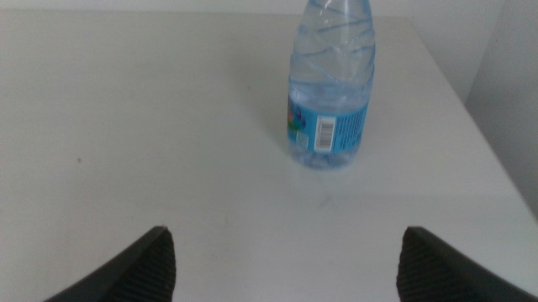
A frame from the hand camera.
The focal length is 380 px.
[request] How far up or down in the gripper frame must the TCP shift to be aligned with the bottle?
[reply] 1.6 cm up in the wrist view.
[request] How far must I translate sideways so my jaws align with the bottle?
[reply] Should be 3.6 cm to the right.
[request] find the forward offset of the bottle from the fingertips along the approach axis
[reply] 16.6 cm in the pointing direction.
